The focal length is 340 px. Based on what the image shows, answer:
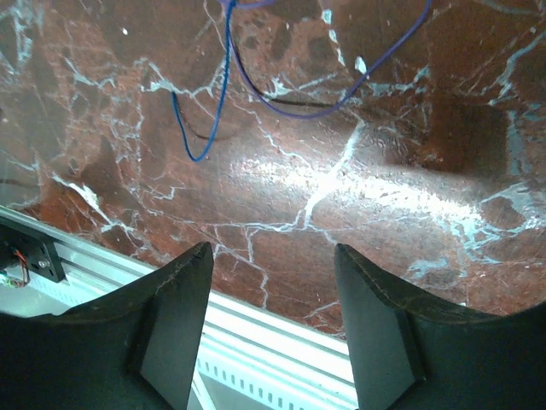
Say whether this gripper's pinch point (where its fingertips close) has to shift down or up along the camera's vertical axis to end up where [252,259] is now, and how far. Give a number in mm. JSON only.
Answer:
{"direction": "down", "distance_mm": 22}

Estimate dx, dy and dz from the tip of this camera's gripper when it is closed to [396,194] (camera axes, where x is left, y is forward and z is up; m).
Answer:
(-0.073, 0.038, 0.025)

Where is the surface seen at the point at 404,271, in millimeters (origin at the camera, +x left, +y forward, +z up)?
(-80, 206, -39)

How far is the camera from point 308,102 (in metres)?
0.187

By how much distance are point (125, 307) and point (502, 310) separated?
7.92 inches

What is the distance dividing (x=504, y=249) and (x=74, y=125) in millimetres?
331

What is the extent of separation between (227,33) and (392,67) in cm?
9.5

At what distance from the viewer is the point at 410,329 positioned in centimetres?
6.4

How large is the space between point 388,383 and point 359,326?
0.086ft

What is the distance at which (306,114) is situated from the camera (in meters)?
0.191

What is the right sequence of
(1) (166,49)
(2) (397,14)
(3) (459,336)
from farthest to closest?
(1) (166,49) → (2) (397,14) → (3) (459,336)

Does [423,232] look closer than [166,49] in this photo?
Yes

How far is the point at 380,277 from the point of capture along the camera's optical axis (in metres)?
0.099

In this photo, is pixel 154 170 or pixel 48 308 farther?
pixel 48 308

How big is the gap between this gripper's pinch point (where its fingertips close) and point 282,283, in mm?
117

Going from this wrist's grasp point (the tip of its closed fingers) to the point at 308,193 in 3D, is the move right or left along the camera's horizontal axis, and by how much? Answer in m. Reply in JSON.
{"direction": "right", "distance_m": 0.027}

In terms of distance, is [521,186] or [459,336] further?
[521,186]

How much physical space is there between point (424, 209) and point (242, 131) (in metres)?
0.119

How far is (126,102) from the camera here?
25.0 cm

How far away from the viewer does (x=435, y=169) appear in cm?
17.2

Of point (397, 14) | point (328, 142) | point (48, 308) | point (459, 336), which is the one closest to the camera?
point (459, 336)

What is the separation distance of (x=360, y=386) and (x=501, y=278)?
0.125m

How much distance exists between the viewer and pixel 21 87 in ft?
0.984

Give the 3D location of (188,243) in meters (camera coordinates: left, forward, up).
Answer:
(0.075, 0.289, -0.031)

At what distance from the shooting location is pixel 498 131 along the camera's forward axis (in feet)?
0.500

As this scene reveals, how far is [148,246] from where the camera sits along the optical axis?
31.8 cm

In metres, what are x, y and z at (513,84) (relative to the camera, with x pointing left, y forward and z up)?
(-0.103, 0.143, 0.053)
